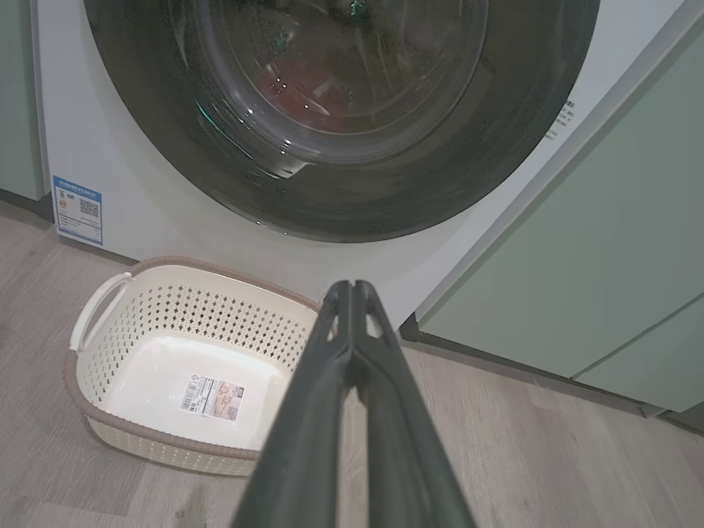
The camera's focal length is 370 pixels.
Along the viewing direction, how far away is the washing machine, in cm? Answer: roughly 47.5 centimetres
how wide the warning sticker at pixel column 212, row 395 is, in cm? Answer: roughly 5.3 centimetres
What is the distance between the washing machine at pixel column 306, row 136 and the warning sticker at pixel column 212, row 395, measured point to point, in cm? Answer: roughly 39.8 centimetres
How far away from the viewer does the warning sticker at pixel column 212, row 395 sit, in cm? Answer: roughly 54.5 centimetres
